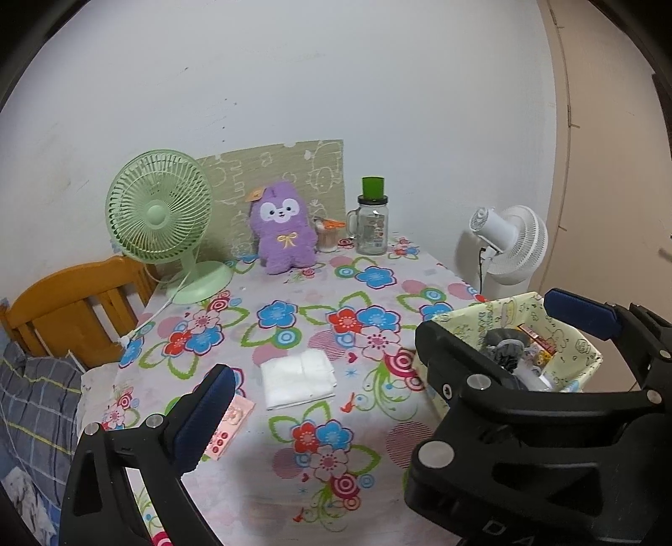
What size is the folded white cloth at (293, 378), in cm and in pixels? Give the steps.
Actual size ≈ 8.9 cm
Edge pixels: (263, 386), (333, 369)
Size in pixels = sqrt((333 - 263)^2 + (386 - 369)^2) = 72 px
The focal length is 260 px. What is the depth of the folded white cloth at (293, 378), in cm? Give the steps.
Distance = focal length * actual size / size in pixels = 260 * 8.9 / 72 = 32.1 cm
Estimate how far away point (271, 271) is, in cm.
56.6
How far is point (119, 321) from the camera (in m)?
0.576
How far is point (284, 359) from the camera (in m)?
0.325
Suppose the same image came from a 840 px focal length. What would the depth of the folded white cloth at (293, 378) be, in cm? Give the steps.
Distance = focal length * actual size / size in pixels = 840 * 8.9 / 72 = 103.8 cm
